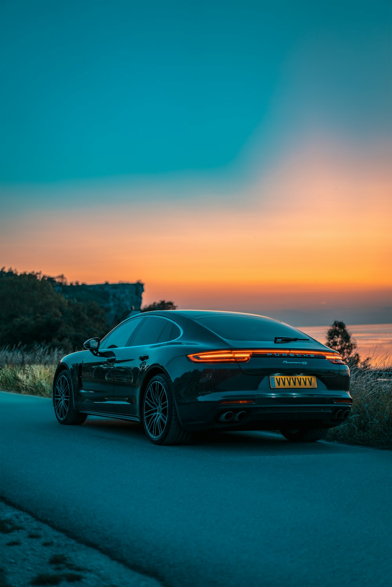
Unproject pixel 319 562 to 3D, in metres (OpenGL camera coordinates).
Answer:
(0.67, -1.46, -4.00)

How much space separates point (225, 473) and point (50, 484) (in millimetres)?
1531

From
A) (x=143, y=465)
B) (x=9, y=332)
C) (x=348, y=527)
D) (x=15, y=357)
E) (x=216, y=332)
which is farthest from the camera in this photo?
(x=9, y=332)

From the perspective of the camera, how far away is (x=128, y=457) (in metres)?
7.42

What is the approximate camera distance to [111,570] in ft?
12.8

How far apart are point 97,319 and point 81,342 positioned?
2247 cm

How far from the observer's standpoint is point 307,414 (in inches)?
310

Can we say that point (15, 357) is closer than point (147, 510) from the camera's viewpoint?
No

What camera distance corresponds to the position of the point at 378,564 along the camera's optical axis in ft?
12.9

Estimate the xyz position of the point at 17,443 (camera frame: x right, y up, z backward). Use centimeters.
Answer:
(-208, -176, -859)

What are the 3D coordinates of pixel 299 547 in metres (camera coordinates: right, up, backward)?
(0.60, -1.47, -4.25)

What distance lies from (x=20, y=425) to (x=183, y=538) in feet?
21.6

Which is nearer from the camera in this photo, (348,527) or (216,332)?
(348,527)

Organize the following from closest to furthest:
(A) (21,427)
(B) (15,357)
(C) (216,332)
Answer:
(C) (216,332) → (A) (21,427) → (B) (15,357)

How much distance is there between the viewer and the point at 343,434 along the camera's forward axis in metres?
9.05

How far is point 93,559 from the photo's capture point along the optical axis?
13.4 ft

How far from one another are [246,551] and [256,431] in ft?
18.9

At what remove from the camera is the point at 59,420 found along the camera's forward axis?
36.0 feet

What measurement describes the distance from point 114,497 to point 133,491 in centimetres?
23

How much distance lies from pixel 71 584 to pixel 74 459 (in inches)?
147

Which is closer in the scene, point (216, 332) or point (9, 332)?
point (216, 332)

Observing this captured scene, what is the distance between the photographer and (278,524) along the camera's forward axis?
4738 millimetres

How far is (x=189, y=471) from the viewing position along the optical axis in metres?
6.61
